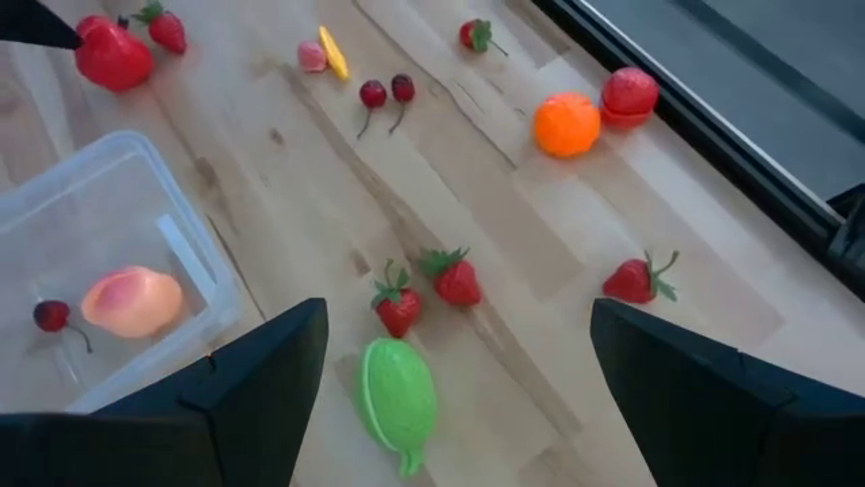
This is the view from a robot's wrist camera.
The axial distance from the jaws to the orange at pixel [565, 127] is 25 cm.
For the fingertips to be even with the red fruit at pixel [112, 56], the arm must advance 32 cm.
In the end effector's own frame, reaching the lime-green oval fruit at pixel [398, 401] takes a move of 3 cm to the left, 13 cm down and 12 cm forward.
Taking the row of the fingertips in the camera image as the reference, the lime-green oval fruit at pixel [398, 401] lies below it.
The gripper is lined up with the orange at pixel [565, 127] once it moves 9 cm to the right and 2 cm up.
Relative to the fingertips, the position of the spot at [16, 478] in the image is lower.
